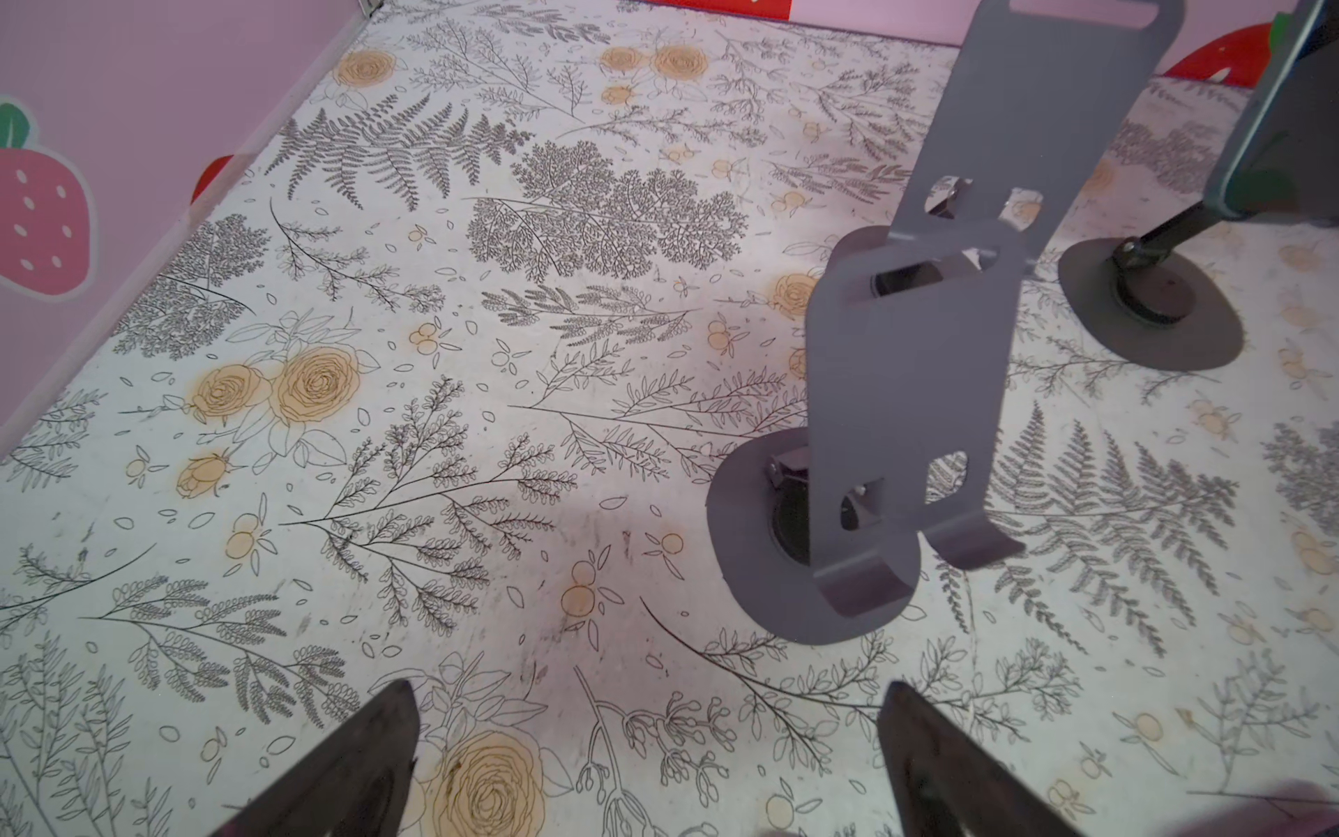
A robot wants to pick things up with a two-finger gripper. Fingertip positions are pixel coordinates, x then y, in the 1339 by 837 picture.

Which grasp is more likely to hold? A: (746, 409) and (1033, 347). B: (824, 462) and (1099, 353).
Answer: A

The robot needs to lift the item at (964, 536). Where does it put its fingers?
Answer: [[732, 405], [1054, 363]]

